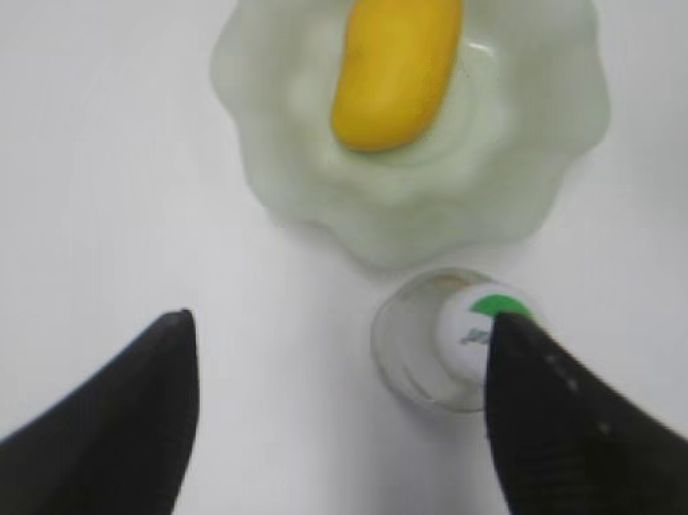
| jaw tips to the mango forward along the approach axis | 0.255 m |
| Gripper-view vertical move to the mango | up |
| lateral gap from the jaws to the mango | right by 0.035 m |
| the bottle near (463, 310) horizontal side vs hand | right |
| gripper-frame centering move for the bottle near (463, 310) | right by 0.039 m; down by 0.034 m |
